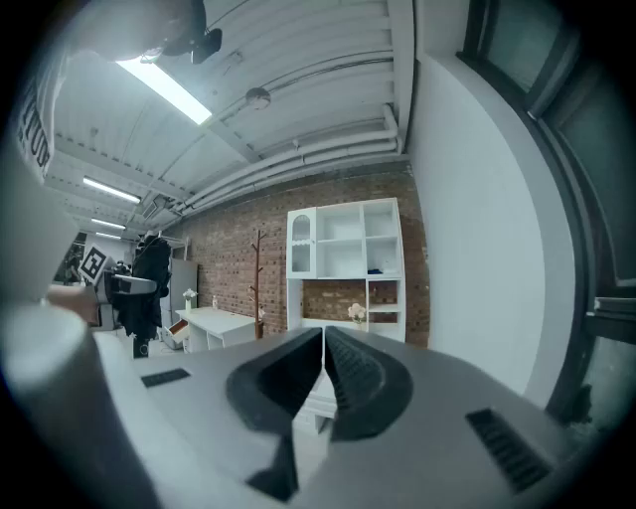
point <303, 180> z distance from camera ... 1847 mm
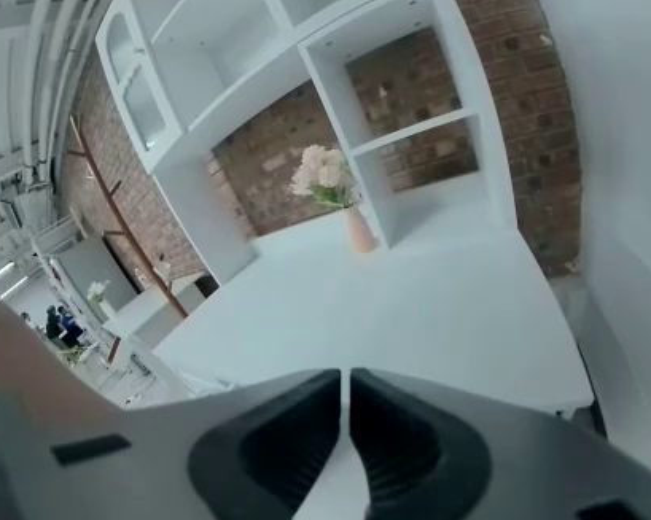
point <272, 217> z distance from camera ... 1052 mm
